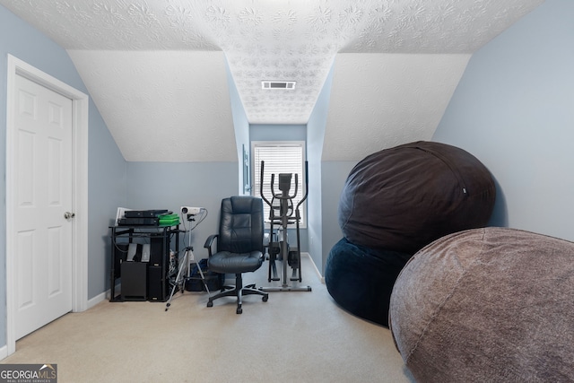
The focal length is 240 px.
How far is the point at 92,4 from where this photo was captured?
69.8 inches

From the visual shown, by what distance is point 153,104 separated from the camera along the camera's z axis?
275 cm

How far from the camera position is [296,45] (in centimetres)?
229

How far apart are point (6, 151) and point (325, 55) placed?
108 inches

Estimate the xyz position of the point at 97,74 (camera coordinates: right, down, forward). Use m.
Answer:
(-1.95, -1.20, 2.49)

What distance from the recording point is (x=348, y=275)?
2.25m

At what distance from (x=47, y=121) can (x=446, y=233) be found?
11.7ft

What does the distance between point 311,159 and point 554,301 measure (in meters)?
3.25

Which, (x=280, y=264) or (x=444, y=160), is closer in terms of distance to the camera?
(x=444, y=160)

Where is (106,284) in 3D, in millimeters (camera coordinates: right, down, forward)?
(-2067, 1067, 2775)

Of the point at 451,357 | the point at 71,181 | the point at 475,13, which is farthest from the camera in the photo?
the point at 71,181

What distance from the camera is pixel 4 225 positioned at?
1.76 metres

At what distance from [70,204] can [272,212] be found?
2.11 metres

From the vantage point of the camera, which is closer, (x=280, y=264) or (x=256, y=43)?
(x=256, y=43)

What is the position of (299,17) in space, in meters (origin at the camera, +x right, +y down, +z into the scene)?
(0.10, -1.38, 1.93)

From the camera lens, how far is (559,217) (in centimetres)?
171

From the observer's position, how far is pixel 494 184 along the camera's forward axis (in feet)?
6.88

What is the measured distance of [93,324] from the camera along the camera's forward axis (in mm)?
2191

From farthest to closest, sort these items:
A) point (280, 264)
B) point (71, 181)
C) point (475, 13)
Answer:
point (280, 264) → point (71, 181) → point (475, 13)

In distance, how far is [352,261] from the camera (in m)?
2.24

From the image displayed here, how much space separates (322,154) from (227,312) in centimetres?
210

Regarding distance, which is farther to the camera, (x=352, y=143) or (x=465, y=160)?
(x=352, y=143)

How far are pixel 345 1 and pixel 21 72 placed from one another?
2.57 meters
